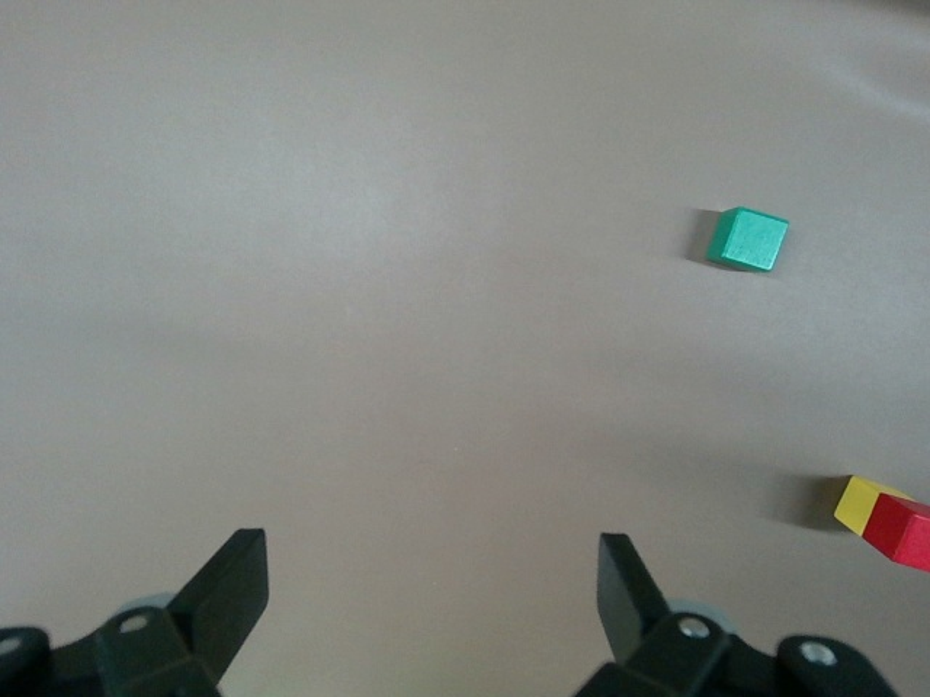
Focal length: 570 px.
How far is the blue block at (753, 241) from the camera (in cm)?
51.0
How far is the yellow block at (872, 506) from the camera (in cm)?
57.0
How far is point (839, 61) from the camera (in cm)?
53.4
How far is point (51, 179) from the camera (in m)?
0.62
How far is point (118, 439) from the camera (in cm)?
66.0
